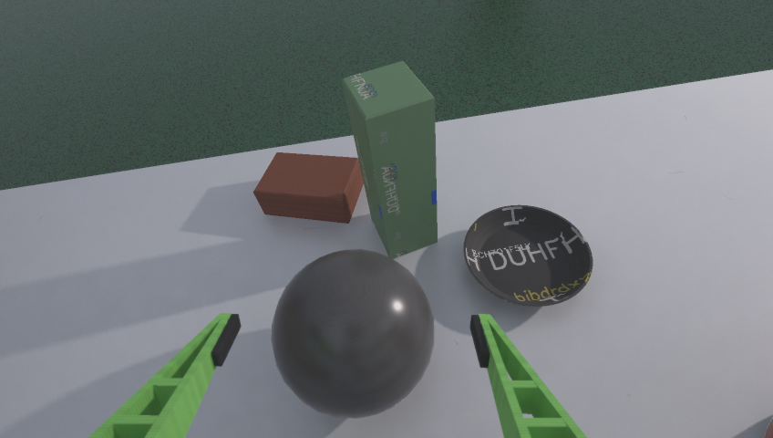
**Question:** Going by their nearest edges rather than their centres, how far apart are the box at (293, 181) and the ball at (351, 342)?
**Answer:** roughly 0.052m

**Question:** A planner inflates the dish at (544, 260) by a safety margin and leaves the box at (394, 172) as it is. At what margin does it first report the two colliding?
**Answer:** roughly 0.015m

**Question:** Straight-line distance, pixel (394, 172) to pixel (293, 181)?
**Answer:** roughly 0.087m

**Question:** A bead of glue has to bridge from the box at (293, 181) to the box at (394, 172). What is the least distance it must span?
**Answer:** roughly 0.013m

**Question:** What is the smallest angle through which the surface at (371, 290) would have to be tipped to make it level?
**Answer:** roughly 23 deg

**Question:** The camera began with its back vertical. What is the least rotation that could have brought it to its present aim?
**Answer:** roughly 49 deg

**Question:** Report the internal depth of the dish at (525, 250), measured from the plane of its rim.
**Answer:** roughly 0.009m

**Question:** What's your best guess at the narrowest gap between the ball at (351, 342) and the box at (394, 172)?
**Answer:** roughly 0.023m

